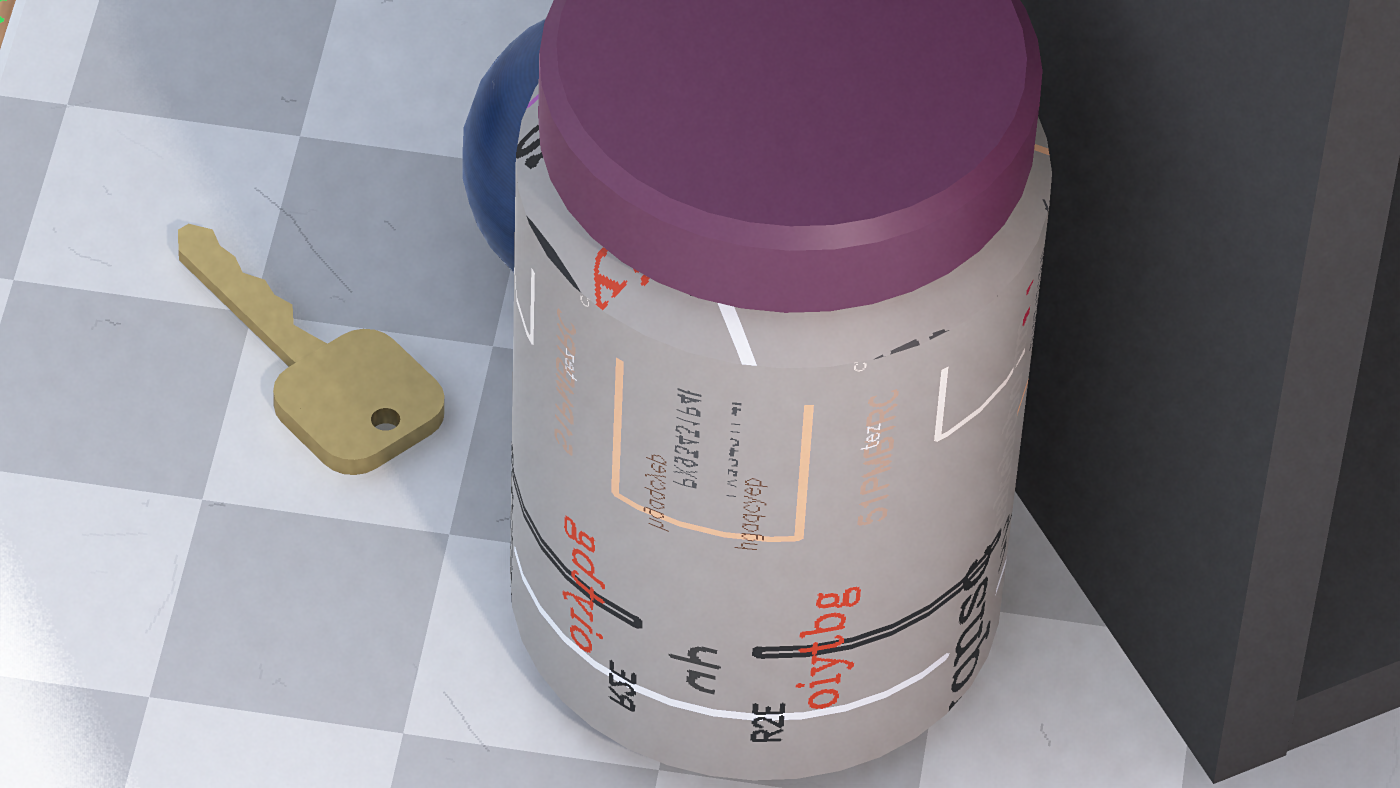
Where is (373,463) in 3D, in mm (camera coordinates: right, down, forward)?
(-44, 9, 776)

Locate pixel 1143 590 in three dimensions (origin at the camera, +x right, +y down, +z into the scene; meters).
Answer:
(0.058, 0.026, 0.748)

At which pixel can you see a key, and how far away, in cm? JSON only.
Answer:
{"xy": [324, 375], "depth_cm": 78.3}

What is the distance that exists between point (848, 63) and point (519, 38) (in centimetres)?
11.0

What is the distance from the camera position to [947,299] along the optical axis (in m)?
0.680

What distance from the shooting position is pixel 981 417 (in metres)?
0.701

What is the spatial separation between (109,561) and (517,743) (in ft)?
0.204

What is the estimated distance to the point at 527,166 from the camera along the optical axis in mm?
693

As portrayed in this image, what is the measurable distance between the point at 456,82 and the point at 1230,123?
178 mm

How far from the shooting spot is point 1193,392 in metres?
0.711

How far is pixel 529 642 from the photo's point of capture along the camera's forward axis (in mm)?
748

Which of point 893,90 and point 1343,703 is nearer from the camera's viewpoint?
point 893,90

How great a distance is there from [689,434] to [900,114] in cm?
4.7

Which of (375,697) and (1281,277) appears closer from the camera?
(1281,277)

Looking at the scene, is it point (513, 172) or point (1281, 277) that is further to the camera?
point (513, 172)

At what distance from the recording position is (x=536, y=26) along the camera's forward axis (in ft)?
2.564

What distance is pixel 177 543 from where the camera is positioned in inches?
30.22

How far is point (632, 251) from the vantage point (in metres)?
0.673
